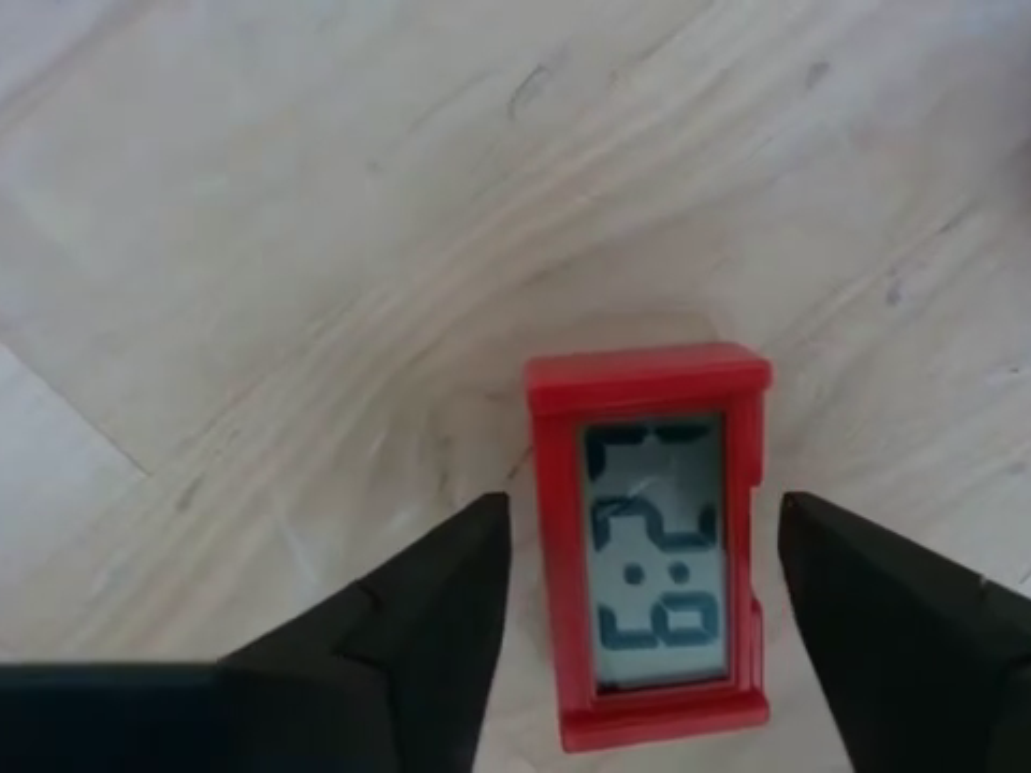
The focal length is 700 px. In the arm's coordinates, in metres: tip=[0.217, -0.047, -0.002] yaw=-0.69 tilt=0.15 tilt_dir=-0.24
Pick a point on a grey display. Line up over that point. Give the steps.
Grey display: pixel (649, 460)
Spot straight below the gripper: (641, 516)
Error right in the picture ≈ -0.002 m
Error up in the picture ≈ 0.013 m
Picture right, in the arm's axes = (cos(yaw), sin(yaw)) = (cos(-0.69), sin(-0.69)) = (0.771, -0.637)
Picture up, in the arm's axes = (-sin(yaw), cos(yaw)) = (0.637, 0.771)
Move = error right * picture right + error up * picture up = -0.002 * (0.771, -0.637) + 0.013 * (0.637, 0.771) = (0.007, 0.011) m
Goal = tip + move = (0.217, -0.047) + (0.007, 0.011) = (0.224, -0.036) m
Length of the move = sqrt(0.007^2 + 0.011^2) = 0.013 m
Lined up to begin with (within 0.02 m)? 0.013 < 0.02, so yes
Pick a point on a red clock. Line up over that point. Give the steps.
Red clock: pixel (645, 411)
Spot straight below the gripper: (641, 516)
Error right in the picture ≈ -0.002 m
Error up in the picture ≈ 0.020 m
Picture right, in the arm's axes = (cos(yaw), sin(yaw)) = (cos(-0.69), sin(-0.69)) = (0.771, -0.637)
Picture up, in the arm's axes = (-sin(yaw), cos(yaw)) = (0.637, 0.771)
Move = error right * picture right + error up * picture up = -0.002 * (0.771, -0.637) + 0.020 * (0.637, 0.771) = (0.011, 0.017) m
Goal = tip + move = (0.217, -0.047) + (0.011, 0.017) = (0.228, -0.030) m
Length of the move = sqrt(0.011^2 + 0.017^2) = 0.02025 m
Lined up to begin with (within 0.02 m)? 0.02025 >= 0.02, so no
